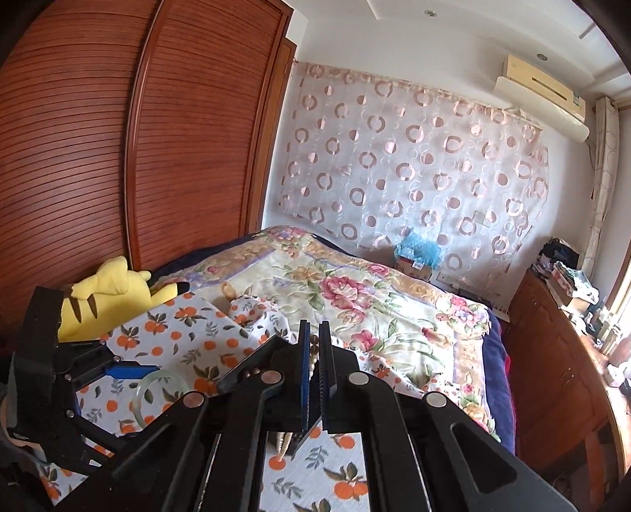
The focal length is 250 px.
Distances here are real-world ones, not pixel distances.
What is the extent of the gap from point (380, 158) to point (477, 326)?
142.4 cm

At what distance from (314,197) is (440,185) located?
1094 mm

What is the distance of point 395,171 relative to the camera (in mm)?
1827

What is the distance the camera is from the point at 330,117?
1882mm

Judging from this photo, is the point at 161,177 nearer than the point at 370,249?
Yes

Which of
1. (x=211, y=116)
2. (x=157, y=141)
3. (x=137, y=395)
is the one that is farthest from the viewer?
(x=211, y=116)

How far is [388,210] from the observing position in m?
1.956

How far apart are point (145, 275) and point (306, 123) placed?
181.8 cm

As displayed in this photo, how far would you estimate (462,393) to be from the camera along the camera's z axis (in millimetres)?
664

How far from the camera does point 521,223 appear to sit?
1437 mm

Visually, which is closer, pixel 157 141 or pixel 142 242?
pixel 157 141

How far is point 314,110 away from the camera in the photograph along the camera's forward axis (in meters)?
1.913

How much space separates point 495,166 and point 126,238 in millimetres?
2291

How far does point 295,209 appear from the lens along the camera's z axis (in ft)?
7.557

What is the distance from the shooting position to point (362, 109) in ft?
5.756

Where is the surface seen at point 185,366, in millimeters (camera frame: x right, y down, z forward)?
(-205, 172, 324)

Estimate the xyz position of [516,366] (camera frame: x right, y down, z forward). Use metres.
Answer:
(1.391, 0.737, 1.159)
